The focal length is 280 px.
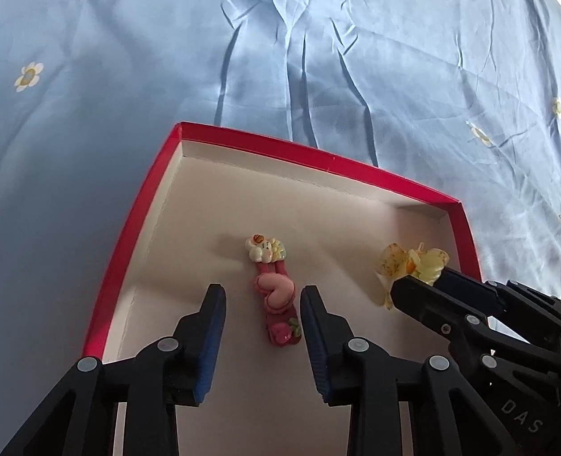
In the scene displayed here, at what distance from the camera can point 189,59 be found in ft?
0.772

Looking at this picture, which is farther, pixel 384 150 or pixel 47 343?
pixel 384 150

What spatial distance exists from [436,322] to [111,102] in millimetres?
299

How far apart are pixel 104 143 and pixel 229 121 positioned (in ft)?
0.357

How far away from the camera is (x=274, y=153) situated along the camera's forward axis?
16.4cm

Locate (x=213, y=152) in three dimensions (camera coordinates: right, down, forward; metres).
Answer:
(-0.042, -0.047, 0.164)

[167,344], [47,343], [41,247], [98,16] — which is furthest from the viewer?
[98,16]

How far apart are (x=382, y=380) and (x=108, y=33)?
1.221 feet

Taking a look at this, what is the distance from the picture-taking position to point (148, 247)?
13.4 cm

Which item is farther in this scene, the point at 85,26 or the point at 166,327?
the point at 85,26

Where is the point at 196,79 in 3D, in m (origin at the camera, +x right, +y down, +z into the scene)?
(-0.082, -0.148, 0.237)

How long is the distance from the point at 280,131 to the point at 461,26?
362 millimetres

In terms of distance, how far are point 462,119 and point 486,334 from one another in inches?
12.60

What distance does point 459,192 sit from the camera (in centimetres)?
22.0

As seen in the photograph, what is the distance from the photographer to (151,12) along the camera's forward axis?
20.8 centimetres

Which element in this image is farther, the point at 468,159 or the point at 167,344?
the point at 468,159

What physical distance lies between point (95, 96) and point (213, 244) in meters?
0.207

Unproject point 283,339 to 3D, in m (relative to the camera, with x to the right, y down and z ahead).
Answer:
(0.002, 0.051, 0.120)

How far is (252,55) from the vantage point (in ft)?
0.815

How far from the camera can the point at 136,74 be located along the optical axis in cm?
22.4

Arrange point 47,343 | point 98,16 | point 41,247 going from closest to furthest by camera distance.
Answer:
point 47,343 < point 41,247 < point 98,16

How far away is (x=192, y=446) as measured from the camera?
0.093m

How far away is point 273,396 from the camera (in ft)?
0.375
